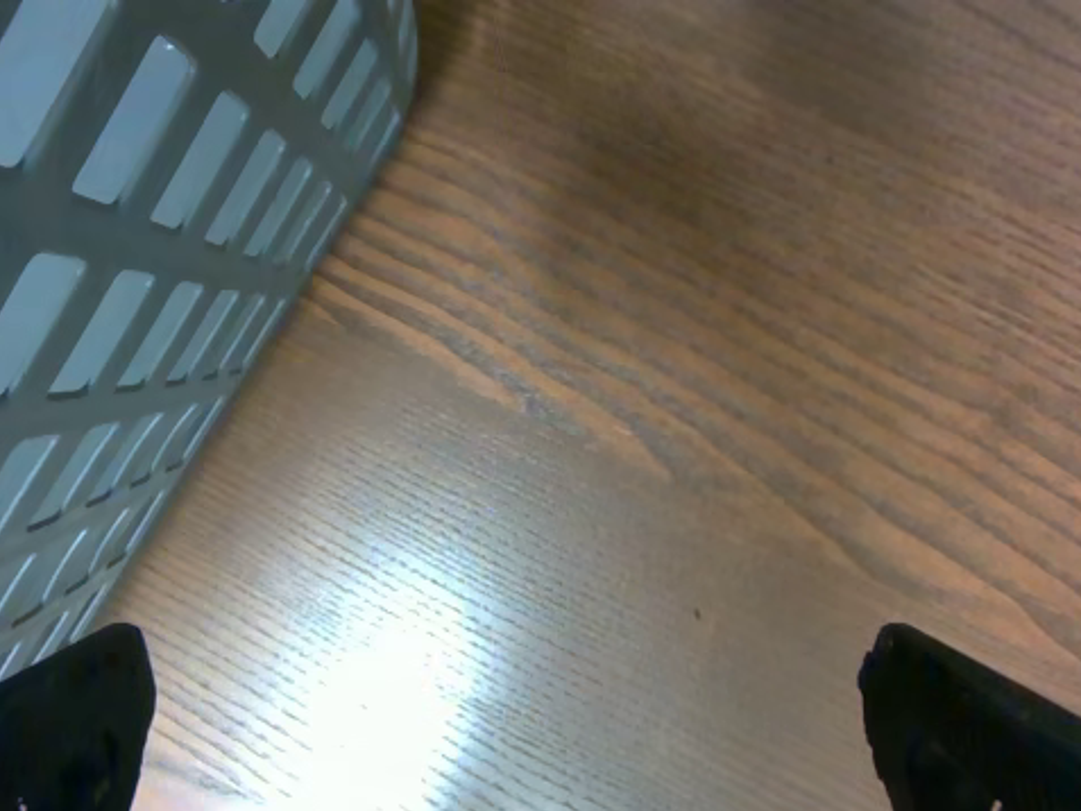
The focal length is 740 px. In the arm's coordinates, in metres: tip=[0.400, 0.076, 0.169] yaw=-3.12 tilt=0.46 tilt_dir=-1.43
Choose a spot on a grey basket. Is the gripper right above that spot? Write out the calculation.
Grey basket: pixel (73, 168)
Going straight down, the gripper lands at: (525, 498)
Offset right in the image ~ -0.061 m
Offset up in the image ~ 0.067 m
Image right, in the arm's axes = (cos(yaw), sin(yaw)) = (cos(-3.12), sin(-3.12)) = (-1.000, -0.022)
Image up, in the arm's axes = (-sin(yaw), cos(yaw)) = (0.022, -1.000)
Move = offset right * image right + offset up * image up = -0.061 * (-1.000, -0.022) + 0.067 * (0.022, -1.000) = (0.062, -0.066) m
Target = tip + move = (0.400, 0.076) + (0.062, -0.066) = (0.462, 0.010) m
Distance to move = sqrt(0.062**2 + (-0.066)**2) = 0.091 m
Lined up (within 0.02 m)? 0.091 >= 0.02, so no
